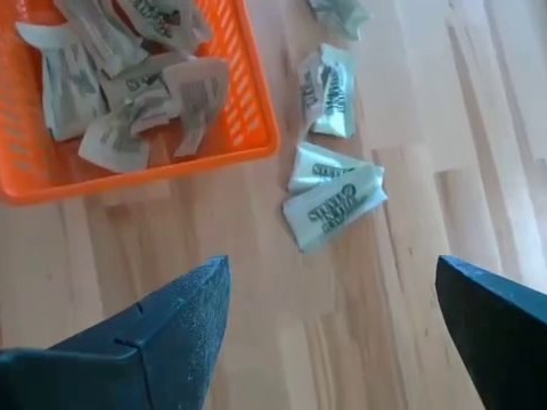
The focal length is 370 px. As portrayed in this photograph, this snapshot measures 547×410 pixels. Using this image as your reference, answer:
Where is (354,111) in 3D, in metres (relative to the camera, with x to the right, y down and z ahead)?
(0.056, -0.064, 0.249)

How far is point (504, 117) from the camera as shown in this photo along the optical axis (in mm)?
281

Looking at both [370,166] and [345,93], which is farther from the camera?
[345,93]

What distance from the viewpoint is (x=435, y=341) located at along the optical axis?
0.803 feet

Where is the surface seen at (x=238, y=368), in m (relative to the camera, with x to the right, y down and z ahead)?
(-0.019, 0.093, 0.211)

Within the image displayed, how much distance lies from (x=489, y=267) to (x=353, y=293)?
11.3 centimetres

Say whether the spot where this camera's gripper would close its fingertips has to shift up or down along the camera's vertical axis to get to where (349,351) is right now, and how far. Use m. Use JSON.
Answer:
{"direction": "down", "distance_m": 0.073}

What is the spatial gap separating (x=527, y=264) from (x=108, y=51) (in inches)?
12.54

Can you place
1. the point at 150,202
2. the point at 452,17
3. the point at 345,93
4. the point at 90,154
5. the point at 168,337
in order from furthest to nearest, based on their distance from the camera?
the point at 452,17
the point at 345,93
the point at 150,202
the point at 90,154
the point at 168,337

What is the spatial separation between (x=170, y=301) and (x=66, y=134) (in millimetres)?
155

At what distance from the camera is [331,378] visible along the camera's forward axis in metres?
0.224

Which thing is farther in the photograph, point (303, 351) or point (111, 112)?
point (303, 351)

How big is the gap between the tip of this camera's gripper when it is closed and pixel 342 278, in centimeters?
13.0

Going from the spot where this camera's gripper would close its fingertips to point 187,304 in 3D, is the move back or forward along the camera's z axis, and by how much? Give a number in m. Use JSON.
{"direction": "back", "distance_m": 0.031}

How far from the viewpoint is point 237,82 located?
0.629 ft

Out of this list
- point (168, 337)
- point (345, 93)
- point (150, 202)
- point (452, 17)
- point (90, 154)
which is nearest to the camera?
point (168, 337)

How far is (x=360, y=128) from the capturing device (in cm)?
24.9

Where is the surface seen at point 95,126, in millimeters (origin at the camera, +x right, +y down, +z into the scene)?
(-89, -39, 192)

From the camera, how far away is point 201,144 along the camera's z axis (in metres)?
0.214

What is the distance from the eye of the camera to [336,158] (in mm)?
237

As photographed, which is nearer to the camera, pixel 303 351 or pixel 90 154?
pixel 90 154

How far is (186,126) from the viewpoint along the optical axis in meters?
0.210

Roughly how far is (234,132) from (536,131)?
0.251 meters

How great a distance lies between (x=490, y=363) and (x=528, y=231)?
0.250m

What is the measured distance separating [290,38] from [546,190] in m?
0.237

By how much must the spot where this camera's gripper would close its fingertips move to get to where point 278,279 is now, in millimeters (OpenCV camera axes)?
(-16, 26, 115)

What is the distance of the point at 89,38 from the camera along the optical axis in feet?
0.662
